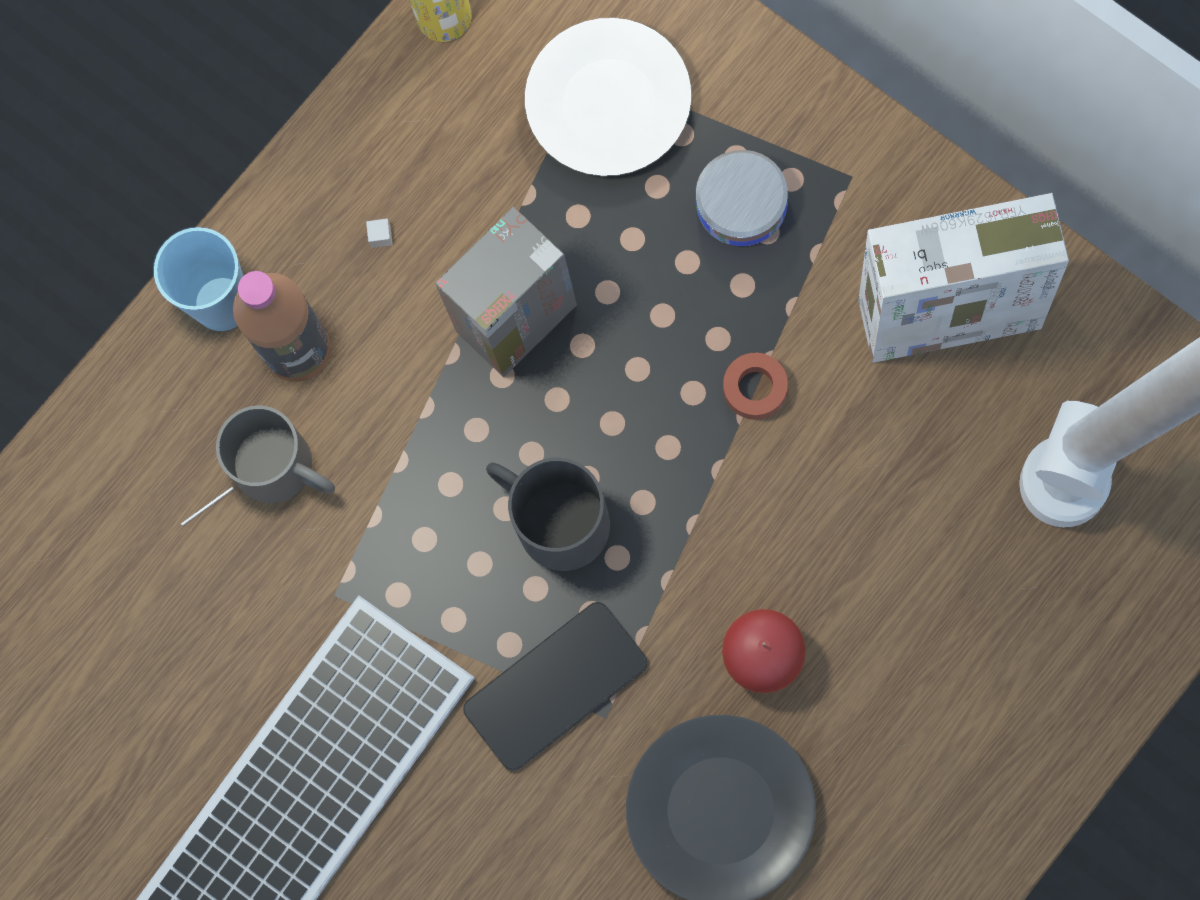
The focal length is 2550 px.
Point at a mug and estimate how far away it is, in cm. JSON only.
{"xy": [267, 455], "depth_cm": 236.0}
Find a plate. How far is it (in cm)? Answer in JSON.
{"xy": [720, 809], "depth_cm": 226.3}
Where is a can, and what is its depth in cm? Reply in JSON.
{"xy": [741, 197], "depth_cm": 235.4}
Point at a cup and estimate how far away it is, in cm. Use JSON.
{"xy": [200, 276], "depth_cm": 238.2}
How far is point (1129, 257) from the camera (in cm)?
262.7
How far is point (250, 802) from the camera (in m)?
2.277
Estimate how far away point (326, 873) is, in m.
2.262
